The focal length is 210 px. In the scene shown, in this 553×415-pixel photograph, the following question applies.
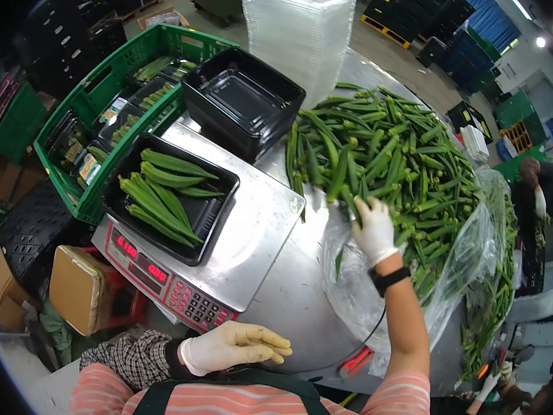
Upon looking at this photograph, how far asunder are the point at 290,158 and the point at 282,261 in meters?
0.229

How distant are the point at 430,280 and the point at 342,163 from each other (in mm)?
446

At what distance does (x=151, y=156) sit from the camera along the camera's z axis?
0.287m

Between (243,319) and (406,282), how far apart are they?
32.3cm

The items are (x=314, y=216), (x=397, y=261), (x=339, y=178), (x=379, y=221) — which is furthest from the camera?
(x=314, y=216)

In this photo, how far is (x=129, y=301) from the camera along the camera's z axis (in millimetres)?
809

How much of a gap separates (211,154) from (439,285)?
63.8 cm

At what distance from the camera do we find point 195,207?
0.326m

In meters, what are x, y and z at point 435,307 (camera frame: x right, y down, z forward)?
(0.449, 0.286, 0.424)

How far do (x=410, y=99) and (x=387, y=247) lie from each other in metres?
0.736

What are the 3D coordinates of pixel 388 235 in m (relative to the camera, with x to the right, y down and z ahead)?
(0.213, 0.054, 0.361)

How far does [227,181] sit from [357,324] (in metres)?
0.411

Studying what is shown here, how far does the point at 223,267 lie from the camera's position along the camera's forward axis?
0.308 m

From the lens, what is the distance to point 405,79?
1.950 metres

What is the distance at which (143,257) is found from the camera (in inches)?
12.53

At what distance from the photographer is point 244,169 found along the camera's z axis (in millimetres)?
354

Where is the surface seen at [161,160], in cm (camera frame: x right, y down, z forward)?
(-17.9, -7.3, 28.9)

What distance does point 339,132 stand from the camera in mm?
458

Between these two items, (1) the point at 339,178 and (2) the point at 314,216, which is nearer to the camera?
(1) the point at 339,178

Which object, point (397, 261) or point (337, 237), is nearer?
point (397, 261)

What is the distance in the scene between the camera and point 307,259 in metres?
0.445

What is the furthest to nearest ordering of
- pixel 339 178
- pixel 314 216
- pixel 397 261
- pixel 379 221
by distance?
pixel 314 216, pixel 339 178, pixel 379 221, pixel 397 261
